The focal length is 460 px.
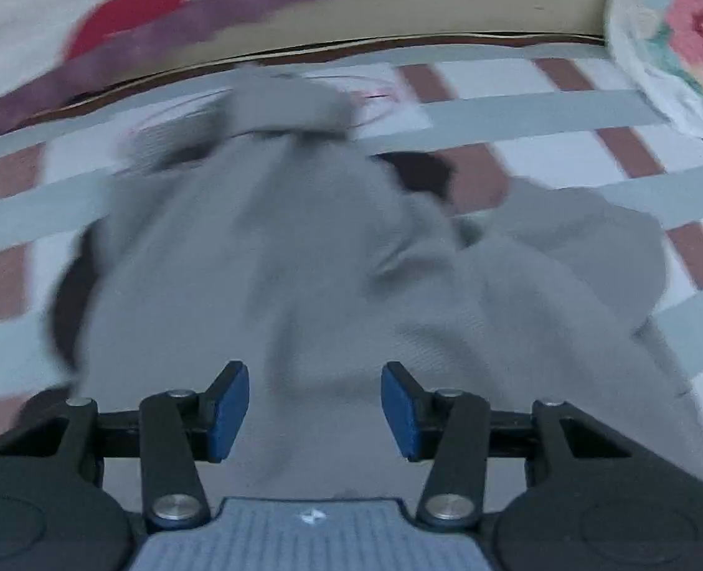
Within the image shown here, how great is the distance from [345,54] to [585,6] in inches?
13.28

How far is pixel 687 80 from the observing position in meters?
0.522

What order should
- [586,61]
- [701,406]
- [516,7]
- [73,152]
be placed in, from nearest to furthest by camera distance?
[701,406] → [73,152] → [516,7] → [586,61]

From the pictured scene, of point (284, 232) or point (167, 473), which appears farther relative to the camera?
point (284, 232)

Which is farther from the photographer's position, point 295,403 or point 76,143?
point 76,143

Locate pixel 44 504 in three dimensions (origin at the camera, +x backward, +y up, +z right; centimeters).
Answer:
(-5.2, -3.3, -4.4)

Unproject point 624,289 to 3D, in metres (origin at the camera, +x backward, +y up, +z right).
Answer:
(-0.341, -0.005, 0.229)

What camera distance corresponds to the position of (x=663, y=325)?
33.1 centimetres

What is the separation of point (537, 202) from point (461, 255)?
10.6 centimetres

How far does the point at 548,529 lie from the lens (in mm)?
54

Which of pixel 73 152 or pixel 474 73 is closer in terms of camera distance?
pixel 73 152

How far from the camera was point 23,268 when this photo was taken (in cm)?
30.2

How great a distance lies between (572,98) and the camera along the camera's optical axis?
0.487 m

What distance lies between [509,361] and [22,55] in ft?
1.656

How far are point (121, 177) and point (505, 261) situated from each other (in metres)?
0.320

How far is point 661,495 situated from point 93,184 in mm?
417

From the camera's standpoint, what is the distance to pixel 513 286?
1.088 feet

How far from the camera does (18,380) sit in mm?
258

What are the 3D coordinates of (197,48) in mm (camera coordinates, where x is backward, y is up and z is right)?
(-401, 235, -149)

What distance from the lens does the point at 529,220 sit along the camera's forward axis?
0.371 metres

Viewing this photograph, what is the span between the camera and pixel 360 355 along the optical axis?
0.293m

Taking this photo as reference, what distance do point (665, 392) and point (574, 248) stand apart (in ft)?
0.467

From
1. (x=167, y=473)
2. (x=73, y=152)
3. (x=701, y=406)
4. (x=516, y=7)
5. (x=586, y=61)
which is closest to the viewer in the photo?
(x=167, y=473)
